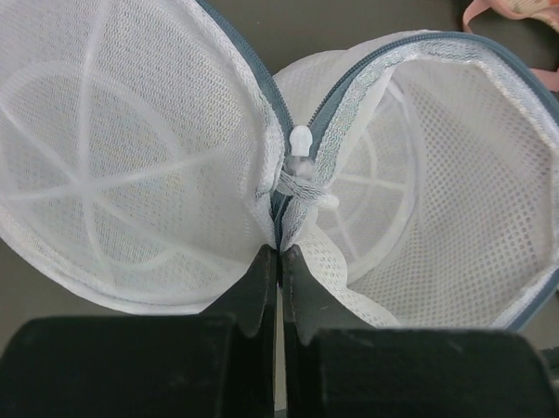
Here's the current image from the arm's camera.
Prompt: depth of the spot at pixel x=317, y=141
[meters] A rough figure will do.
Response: approximately 0.12 meters

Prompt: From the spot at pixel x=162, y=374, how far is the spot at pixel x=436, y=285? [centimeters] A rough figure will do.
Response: approximately 19 centimeters

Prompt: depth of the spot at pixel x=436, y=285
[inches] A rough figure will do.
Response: approximately 8 inches

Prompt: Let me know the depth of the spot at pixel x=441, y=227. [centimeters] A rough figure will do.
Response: approximately 20 centimeters

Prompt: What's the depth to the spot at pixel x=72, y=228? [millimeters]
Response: approximately 155 millimeters

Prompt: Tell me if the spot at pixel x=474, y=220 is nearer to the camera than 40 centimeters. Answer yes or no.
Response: yes

